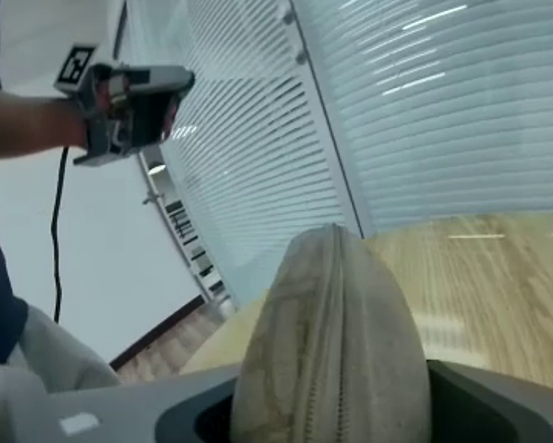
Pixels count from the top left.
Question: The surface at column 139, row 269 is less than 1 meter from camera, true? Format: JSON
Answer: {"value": false}

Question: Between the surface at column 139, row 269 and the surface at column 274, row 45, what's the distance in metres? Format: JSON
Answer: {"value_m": 2.097}

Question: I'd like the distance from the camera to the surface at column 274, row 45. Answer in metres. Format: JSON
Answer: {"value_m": 0.498}

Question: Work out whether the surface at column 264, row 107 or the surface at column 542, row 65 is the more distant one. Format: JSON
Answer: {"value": "surface at column 264, row 107"}

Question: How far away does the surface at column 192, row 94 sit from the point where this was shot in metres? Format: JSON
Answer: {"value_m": 0.880}

